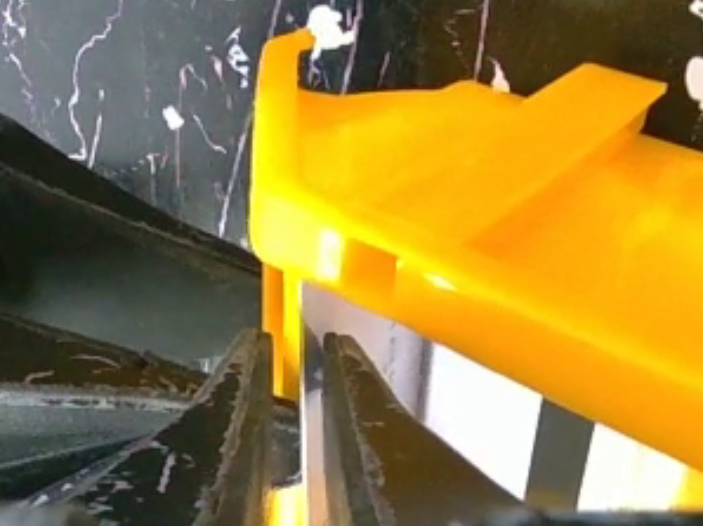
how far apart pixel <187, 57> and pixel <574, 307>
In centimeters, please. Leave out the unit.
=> 14.2
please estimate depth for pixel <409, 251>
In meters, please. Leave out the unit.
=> 0.107
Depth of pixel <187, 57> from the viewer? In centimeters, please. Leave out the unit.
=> 21.7
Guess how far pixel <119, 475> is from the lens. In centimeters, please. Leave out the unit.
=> 8.7
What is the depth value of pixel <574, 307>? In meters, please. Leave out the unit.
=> 0.101
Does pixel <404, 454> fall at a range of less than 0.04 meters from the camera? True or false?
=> false
